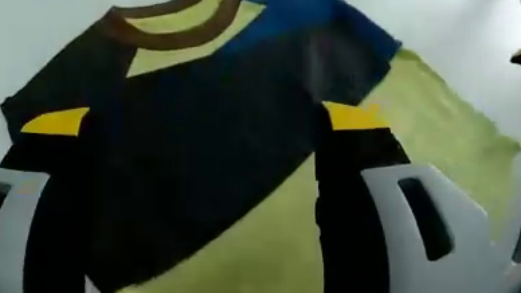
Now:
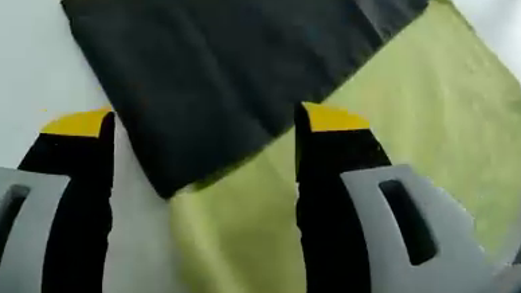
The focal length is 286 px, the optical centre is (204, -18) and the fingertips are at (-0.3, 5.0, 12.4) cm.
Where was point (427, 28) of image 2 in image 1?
[389, 95]
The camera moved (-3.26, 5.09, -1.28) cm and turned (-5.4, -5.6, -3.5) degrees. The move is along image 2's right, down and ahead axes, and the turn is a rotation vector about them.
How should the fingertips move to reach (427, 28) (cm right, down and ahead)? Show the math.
Same point in image 1: (389, 95)
Lens distortion: too large to triangulate
Depth ~ 21.1 cm
Right of the camera ~ 21.7 cm
Down from the camera ~ 4.5 cm
From the fingertips = (right, down, depth) - fingertips = (21.7, 4.5, 21.1) - (-0.3, 5.0, 12.4) = (22.0, -0.5, 8.7) cm
Between the fingers? no
